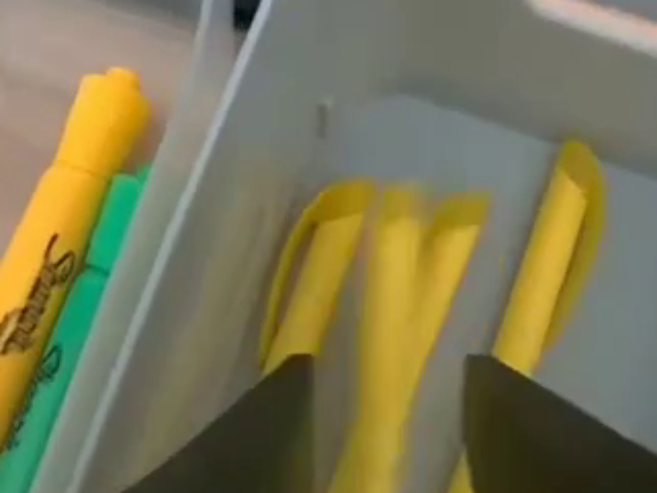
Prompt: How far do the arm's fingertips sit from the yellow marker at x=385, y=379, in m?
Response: Distance is 0.053 metres.

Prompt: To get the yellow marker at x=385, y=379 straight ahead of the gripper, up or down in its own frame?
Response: The gripper should go down.

